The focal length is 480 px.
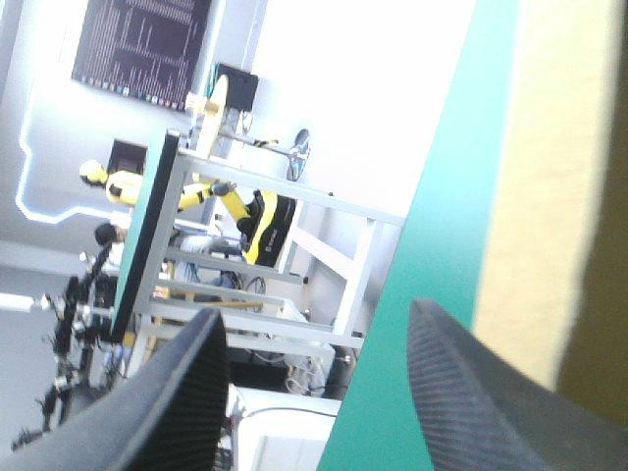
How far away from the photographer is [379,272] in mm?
2518

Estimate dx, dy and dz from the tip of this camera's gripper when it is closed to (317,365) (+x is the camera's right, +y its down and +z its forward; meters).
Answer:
(0.036, 0.772, 2.410)

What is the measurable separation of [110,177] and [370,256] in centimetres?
224.7

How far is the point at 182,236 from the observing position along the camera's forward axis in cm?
476.4

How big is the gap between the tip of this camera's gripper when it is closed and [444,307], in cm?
47.0

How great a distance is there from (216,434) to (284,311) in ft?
10.132

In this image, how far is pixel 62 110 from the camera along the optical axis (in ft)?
17.648

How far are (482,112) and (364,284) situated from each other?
1845 millimetres

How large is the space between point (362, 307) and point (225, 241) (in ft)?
7.092

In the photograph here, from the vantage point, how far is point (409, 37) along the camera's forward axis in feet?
9.241

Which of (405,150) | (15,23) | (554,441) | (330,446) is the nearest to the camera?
(554,441)

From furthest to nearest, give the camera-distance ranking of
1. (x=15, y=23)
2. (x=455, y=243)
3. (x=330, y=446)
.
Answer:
(x=15, y=23)
(x=330, y=446)
(x=455, y=243)

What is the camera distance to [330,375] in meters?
2.519

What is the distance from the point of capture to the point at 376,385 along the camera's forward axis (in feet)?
2.098

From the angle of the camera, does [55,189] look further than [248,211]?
Yes

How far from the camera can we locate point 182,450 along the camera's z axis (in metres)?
0.085

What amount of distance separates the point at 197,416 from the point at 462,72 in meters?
0.634

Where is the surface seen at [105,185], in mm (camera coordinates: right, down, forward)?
(-1534, -190, 3660)

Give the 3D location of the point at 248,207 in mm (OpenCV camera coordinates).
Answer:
(-500, -30, 3935)

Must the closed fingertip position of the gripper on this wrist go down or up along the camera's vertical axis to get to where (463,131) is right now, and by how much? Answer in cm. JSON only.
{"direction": "up", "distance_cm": 13.1}

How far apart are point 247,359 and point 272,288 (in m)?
1.252

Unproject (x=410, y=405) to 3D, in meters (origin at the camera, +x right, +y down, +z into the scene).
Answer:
(0.117, 0.226, 0.568)

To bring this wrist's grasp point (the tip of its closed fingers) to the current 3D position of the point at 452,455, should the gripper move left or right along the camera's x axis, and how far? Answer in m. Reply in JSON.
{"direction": "right", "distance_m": 0.024}

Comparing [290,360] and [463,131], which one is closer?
[463,131]

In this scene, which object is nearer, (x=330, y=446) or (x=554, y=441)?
(x=554, y=441)

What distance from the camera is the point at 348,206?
2208 mm

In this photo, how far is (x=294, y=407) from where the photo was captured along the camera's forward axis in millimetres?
1949
